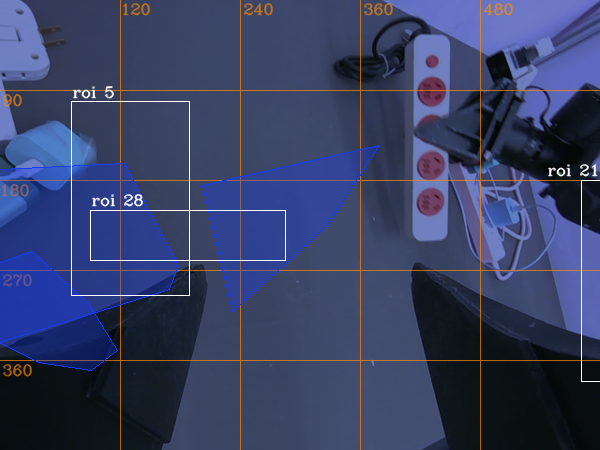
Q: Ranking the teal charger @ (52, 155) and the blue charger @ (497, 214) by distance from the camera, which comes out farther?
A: the blue charger
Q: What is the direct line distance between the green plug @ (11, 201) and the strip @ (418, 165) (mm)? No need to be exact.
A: 402 mm
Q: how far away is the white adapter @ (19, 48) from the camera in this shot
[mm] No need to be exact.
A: 292 mm
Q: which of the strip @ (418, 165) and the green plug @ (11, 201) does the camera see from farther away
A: the strip
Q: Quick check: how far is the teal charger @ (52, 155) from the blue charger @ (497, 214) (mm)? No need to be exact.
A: 602 mm
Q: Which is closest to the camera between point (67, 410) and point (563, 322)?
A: point (67, 410)
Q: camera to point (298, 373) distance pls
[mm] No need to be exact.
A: 386 mm
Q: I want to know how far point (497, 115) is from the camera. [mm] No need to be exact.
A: 428 mm
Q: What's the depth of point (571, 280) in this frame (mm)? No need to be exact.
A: 788 mm
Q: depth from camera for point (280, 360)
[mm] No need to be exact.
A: 378 mm
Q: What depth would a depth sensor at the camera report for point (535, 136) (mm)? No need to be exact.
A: 451 mm
